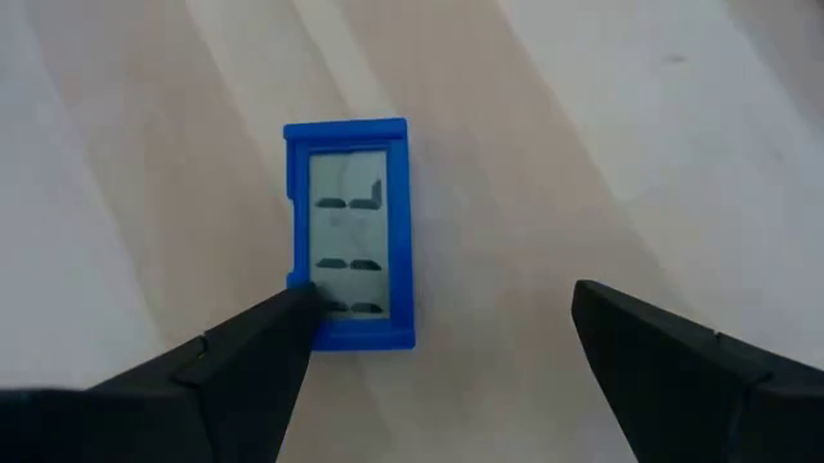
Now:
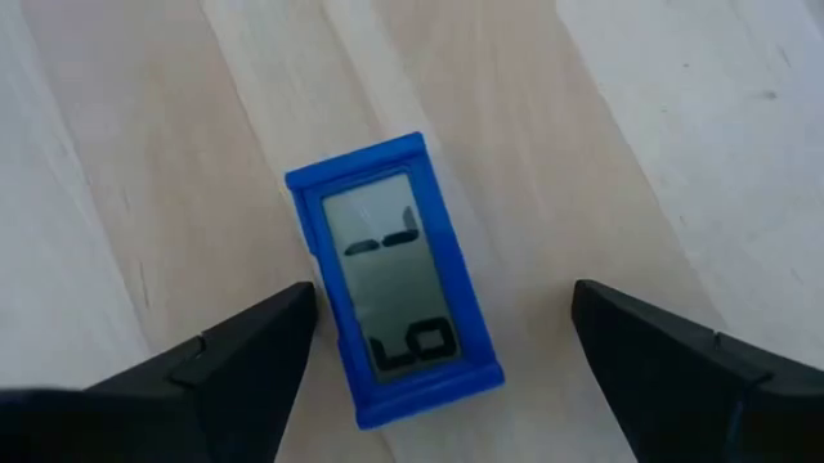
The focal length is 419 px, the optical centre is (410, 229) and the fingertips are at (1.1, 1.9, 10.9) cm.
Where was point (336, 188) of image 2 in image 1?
[324, 148]
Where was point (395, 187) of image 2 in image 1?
[374, 160]
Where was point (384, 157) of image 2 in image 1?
[371, 132]
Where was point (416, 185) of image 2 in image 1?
[390, 164]
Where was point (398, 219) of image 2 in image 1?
[368, 188]
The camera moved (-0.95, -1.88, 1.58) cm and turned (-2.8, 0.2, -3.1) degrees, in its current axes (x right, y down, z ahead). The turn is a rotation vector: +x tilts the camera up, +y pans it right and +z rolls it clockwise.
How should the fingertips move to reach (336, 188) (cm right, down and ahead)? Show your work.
Same point in image 1: (324, 148)
Lens distortion: small
Corrected for the turn = (324, 148) rotated by (2.8, -0.2, 3.1) degrees = (327, 122)
Shift in y = 122 - 188 = -66 px
Pixels from centre = 122 - 229 = -107 px
Depth = (focal length * move down - pixels from centre * move ahead) / shift = (419 * (-1.88) - (-107) * 1.58) / (-66) = (-787.72 - (-169.06)) / (-66) = -618.66 / (-66) = 9.4 cm
Right of the camera = (x - centre x) * depth / focal length = (336 - 410) * 9.4 / 419 = -1.7 cm
Down from the camera = (y - centre y) * depth / focal length = (188 - 229) * 9.4 / 419 = -0.9 cm
From the fingertips = (right, down, depth) - fingertips = (-1.7, -0.9, 9.4) - (1.1, 1.9, 10.9) = (-2.8, -2.8, -1.5) cm
Between the fingers? no
